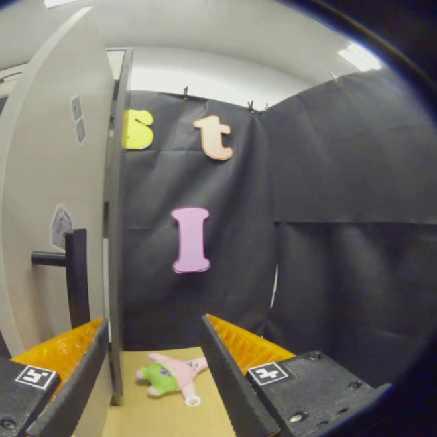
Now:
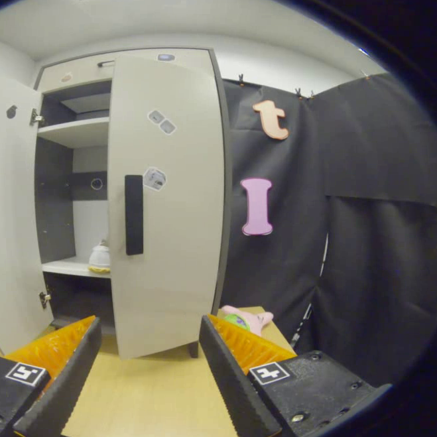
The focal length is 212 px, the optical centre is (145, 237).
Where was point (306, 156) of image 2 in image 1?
[254, 178]
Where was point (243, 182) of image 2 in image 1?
[174, 213]
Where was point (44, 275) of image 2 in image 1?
out of view
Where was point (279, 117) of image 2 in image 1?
[223, 135]
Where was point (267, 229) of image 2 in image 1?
[203, 264]
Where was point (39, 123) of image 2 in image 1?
out of view
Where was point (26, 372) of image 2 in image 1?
on the gripper
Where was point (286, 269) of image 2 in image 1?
[229, 306]
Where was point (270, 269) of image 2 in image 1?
[209, 307]
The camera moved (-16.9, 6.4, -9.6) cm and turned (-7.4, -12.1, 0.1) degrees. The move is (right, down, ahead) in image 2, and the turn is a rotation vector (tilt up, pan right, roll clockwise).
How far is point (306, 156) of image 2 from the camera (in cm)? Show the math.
In image 1: (254, 178)
Lens distortion: too large to triangulate
Depth ≈ 79.2 cm
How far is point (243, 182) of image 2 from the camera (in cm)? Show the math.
In image 1: (174, 213)
Lens distortion: too large to triangulate
Depth ≈ 92.2 cm
